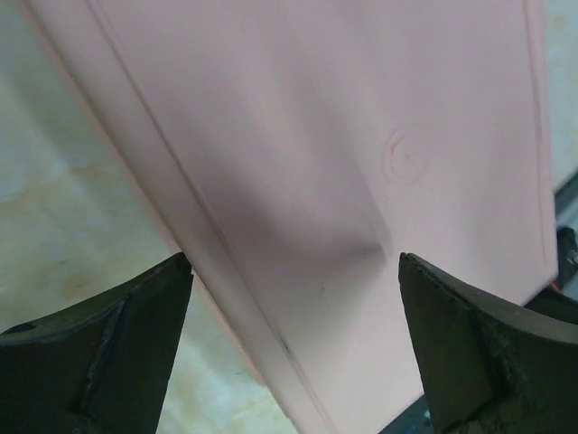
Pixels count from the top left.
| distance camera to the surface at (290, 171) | 120 millimetres |
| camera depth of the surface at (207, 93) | 103 millimetres |
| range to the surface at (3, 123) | 150 millimetres |
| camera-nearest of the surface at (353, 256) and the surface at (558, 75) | The surface at (353, 256) |
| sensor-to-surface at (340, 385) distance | 158 millimetres |
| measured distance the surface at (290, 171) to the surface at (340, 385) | 101 millimetres |
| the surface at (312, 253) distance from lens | 132 millimetres |
